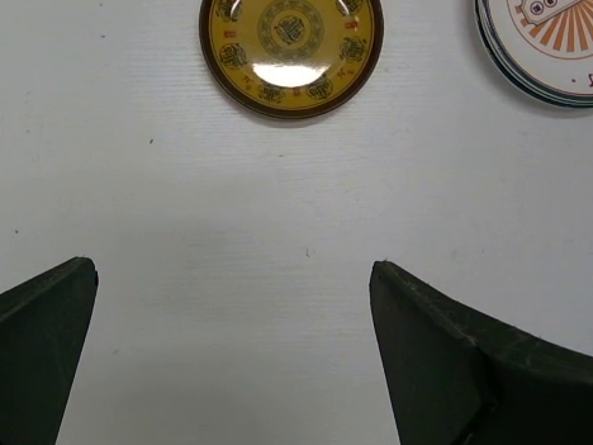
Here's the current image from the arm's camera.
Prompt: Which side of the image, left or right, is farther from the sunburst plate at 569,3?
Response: left

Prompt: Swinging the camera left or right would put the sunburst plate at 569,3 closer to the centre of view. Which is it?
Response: right

